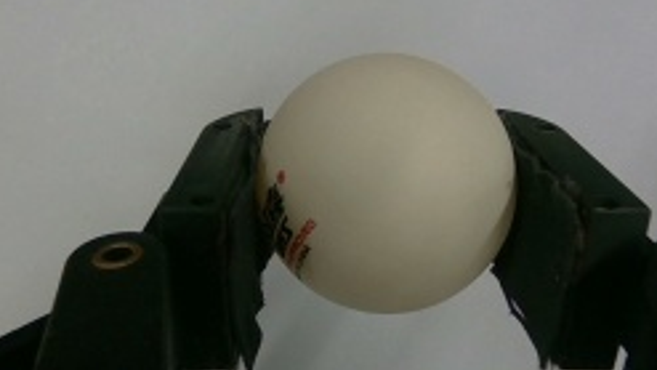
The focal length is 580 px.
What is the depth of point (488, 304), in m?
0.180
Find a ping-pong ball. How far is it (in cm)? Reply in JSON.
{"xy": [389, 163], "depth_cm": 6.7}
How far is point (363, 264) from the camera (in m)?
0.069
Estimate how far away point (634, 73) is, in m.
0.217
